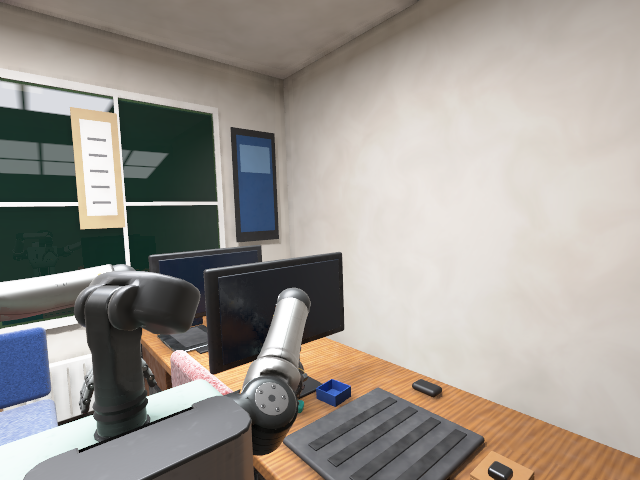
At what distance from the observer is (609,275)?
173.3 cm

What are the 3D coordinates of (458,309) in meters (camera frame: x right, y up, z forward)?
(0.965, -0.484, 2.373)

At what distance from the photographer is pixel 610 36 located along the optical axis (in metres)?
1.664

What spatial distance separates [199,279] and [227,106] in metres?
2.116

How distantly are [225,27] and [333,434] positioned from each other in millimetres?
2906

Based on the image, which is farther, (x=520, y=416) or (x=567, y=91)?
(x=567, y=91)

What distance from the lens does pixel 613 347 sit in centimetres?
174.2

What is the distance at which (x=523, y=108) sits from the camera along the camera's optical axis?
1975 millimetres

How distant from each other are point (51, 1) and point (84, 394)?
9.148ft

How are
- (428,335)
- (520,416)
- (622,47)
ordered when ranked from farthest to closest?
1. (428,335)
2. (622,47)
3. (520,416)

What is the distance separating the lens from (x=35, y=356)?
186.1cm

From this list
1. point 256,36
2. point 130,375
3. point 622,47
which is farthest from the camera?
point 256,36

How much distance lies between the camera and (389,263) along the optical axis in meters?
2.807

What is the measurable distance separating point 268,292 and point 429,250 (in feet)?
5.124

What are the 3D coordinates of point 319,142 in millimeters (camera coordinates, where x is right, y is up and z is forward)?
(-5, 963, 3362)

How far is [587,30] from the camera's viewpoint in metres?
1.729

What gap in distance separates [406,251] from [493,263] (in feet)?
2.169

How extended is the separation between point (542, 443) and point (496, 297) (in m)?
1.216

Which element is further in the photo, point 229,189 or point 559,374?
point 229,189

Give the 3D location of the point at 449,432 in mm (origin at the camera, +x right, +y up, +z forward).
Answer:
(418, -621, 1099)

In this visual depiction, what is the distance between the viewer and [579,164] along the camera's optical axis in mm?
1794

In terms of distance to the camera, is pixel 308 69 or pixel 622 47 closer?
pixel 622 47

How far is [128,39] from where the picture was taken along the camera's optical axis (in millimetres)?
2776
